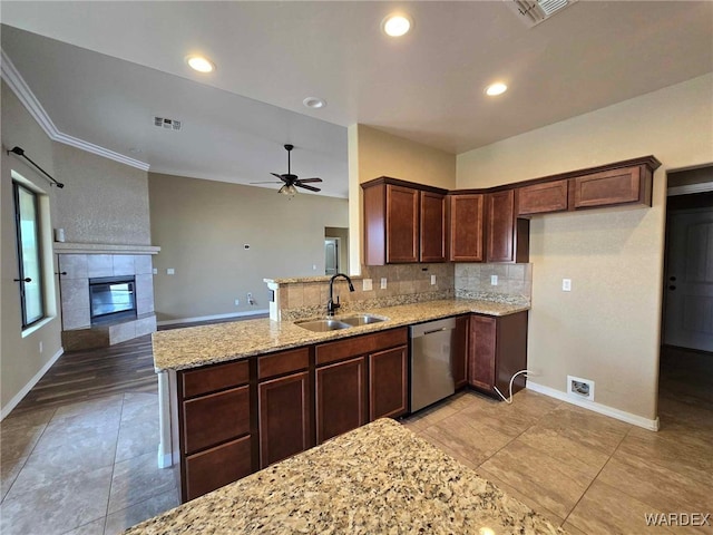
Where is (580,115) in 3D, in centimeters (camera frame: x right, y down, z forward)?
(208, -141, 273)

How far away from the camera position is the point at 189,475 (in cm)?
157

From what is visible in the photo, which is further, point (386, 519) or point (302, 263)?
point (302, 263)

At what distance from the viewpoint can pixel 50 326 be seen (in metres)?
3.88

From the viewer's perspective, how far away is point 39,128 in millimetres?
3615

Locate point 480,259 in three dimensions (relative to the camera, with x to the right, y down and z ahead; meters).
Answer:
(1.33, -0.09, 3.17)

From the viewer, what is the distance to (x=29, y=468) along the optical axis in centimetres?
199

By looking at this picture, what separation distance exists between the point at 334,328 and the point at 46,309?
4.20 m

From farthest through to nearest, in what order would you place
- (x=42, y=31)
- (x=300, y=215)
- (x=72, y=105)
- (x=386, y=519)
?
(x=300, y=215) → (x=72, y=105) → (x=42, y=31) → (x=386, y=519)

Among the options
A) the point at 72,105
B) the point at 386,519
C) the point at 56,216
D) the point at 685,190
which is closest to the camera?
the point at 386,519

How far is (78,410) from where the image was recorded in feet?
8.96

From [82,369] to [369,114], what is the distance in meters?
4.53

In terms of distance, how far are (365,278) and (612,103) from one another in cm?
265

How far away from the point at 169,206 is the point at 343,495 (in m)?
6.63

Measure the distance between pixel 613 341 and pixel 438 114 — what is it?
102 inches

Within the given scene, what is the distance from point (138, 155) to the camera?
15.9 feet

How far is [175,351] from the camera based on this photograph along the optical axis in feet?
5.59

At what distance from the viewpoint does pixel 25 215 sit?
3539mm

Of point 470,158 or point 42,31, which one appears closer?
point 42,31

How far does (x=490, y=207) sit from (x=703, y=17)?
5.77 ft

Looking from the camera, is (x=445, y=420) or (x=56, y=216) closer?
(x=445, y=420)

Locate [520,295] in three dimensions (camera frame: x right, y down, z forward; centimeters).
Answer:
(179, 31, 321)

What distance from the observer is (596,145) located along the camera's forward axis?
2.67 m
